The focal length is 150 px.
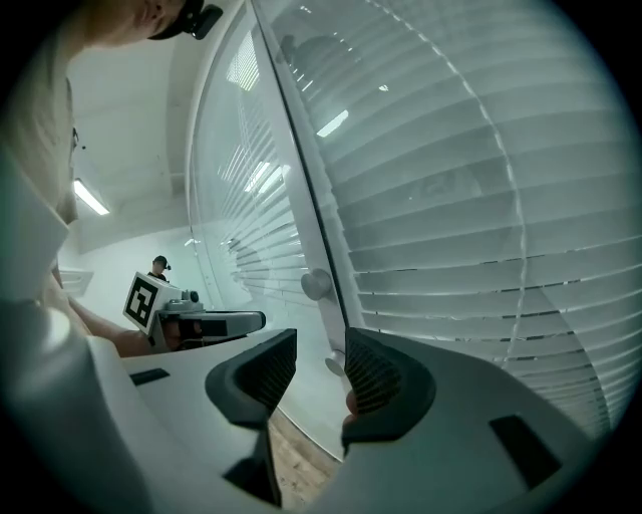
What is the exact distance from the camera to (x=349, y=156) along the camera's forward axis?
128mm

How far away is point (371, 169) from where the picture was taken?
119mm

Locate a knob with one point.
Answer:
(316,284)

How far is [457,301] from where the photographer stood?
92mm

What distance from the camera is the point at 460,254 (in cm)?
8.7

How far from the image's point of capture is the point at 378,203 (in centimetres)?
12.3

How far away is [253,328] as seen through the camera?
7.47 inches

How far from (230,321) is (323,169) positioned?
220 mm

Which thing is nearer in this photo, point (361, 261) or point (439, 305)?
point (439, 305)

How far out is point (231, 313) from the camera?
7.06 inches

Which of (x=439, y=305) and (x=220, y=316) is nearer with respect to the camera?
(x=439, y=305)

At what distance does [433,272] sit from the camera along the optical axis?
0.338 feet

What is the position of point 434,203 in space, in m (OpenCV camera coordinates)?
(0.084, -0.037, 0.093)

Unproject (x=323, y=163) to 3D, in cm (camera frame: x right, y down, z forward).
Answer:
(0.4, -9.6, 14.7)

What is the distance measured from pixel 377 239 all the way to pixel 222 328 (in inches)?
8.49

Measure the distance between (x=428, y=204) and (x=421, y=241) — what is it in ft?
0.095

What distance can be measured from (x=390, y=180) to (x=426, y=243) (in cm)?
5.8
